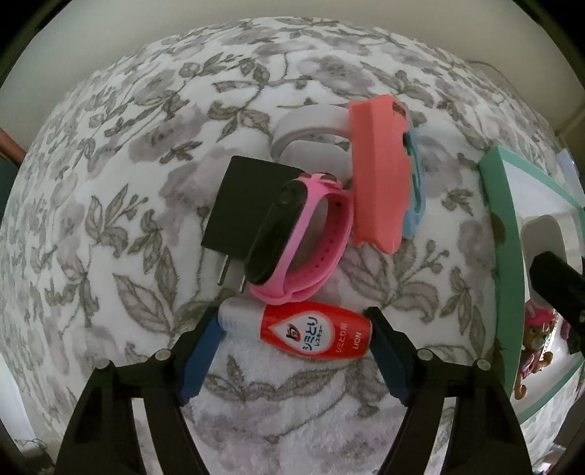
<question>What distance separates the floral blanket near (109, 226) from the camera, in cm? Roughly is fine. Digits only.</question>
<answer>13</answer>
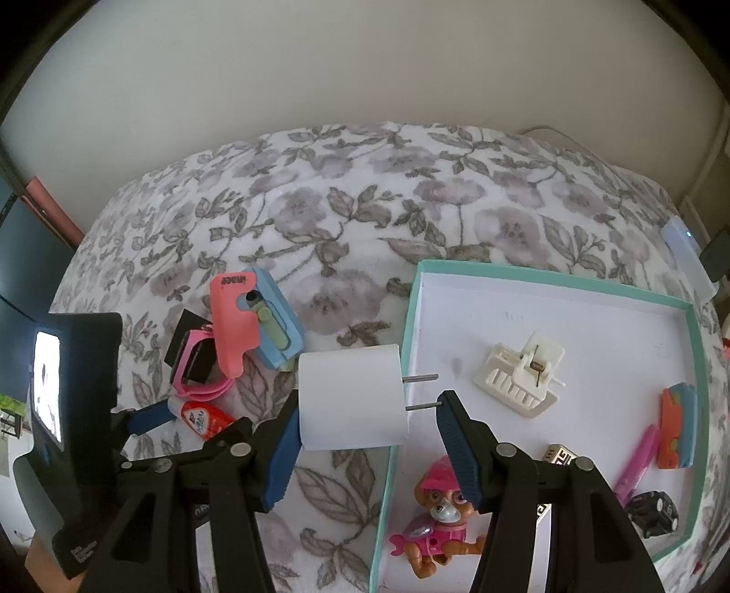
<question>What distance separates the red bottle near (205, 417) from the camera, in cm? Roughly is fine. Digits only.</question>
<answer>17</answer>
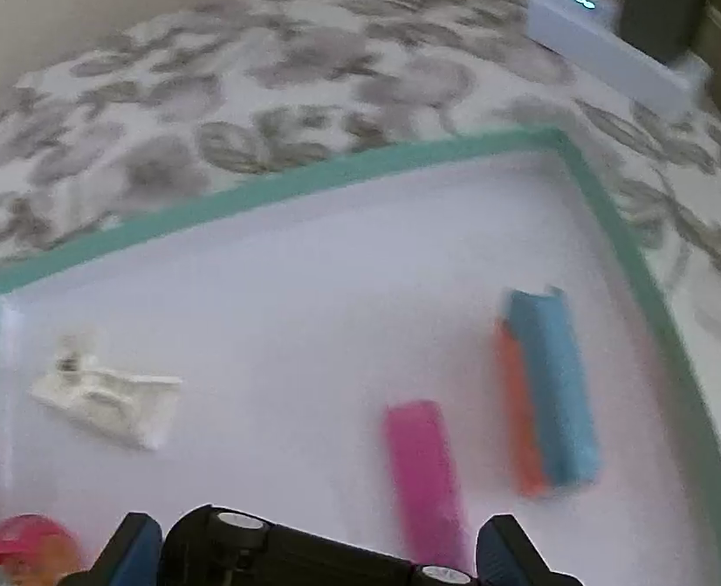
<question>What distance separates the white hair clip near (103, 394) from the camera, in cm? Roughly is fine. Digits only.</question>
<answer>18</answer>
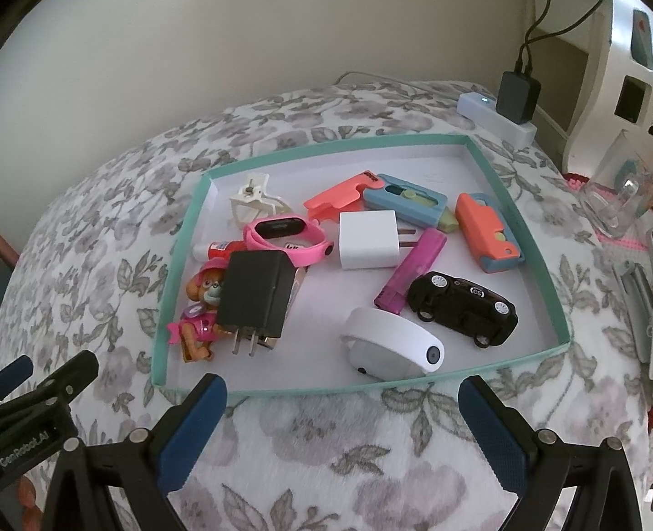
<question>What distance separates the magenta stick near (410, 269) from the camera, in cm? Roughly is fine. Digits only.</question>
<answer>20</answer>
